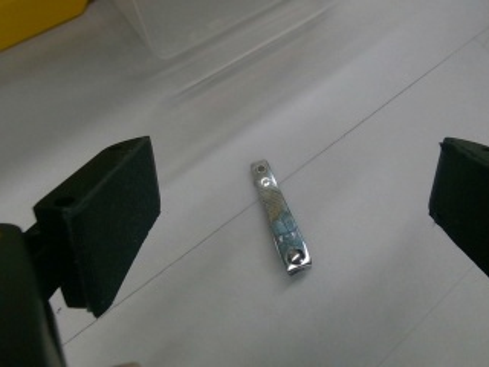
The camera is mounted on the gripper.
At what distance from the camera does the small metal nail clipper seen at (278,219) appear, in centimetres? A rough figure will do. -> Somewhere near 16 cm.
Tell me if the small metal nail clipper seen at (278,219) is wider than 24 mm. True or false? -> false
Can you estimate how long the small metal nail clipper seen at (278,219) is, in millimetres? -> Roughly 57 mm.
